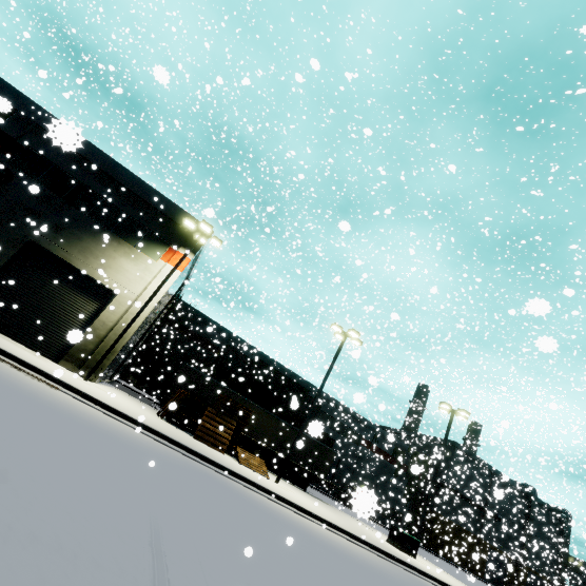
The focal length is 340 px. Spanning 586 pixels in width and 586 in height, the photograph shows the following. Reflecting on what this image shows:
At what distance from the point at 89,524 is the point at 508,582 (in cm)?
7531

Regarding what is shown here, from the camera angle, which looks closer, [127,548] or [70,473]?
[127,548]

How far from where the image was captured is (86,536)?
3.80m

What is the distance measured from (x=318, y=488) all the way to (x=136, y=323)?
36.5 meters

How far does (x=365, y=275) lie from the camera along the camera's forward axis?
7.45 metres

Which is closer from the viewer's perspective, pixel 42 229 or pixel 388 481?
pixel 42 229

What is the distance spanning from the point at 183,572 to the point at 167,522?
1507 millimetres

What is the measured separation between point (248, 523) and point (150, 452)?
3698mm

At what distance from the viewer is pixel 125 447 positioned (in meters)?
9.05

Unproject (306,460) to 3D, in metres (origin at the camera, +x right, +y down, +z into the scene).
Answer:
(1.20, 14.03, 28.31)

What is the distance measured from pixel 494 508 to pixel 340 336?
180 ft

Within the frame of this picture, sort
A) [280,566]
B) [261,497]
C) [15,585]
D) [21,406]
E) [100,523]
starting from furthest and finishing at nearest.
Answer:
1. [261,497]
2. [21,406]
3. [280,566]
4. [100,523]
5. [15,585]

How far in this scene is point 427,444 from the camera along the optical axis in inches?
2328

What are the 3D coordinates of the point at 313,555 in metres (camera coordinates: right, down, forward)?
(0.55, 6.69, 8.58)

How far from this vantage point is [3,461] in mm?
4524

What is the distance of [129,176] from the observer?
2084 centimetres

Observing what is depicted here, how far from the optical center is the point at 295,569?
6674 millimetres

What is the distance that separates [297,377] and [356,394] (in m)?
42.1

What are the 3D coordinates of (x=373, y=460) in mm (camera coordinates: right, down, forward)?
(11647, 23866, 47692)

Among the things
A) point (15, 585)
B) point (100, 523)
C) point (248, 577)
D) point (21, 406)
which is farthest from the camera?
point (21, 406)

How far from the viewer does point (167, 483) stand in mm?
7777

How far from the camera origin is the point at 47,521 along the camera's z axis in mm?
3683
